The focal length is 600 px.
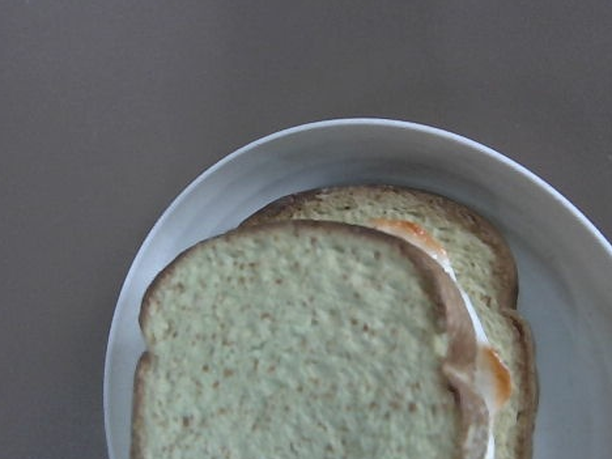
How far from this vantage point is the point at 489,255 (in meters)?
0.19

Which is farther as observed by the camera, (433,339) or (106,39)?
(106,39)

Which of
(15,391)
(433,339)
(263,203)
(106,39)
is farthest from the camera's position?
(15,391)

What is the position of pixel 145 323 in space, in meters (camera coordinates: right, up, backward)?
(-0.048, -0.028, -0.186)

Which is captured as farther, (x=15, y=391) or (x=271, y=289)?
(x=15, y=391)

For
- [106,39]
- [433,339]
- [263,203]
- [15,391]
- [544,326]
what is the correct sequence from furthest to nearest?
[15,391] → [106,39] → [263,203] → [544,326] → [433,339]

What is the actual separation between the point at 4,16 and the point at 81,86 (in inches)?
2.49

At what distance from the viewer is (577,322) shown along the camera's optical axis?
18.9cm

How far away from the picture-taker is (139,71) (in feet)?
0.88

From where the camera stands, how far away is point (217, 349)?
172mm

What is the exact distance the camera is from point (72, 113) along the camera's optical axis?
0.29m

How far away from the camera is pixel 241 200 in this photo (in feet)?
0.76

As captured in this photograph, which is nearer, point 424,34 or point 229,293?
point 229,293

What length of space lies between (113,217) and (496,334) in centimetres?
17.6

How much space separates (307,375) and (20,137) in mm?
214

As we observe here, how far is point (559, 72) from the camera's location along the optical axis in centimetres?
19.3

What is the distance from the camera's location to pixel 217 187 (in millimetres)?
228

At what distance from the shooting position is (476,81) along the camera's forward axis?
0.671 ft

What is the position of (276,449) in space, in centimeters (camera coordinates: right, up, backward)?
(-0.8, -5.8, -16.2)

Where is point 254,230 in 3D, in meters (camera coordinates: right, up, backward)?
(-0.014, 0.000, -0.171)

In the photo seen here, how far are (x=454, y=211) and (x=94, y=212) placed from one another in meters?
0.17

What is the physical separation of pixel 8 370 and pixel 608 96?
0.29m

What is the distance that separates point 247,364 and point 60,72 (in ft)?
0.63
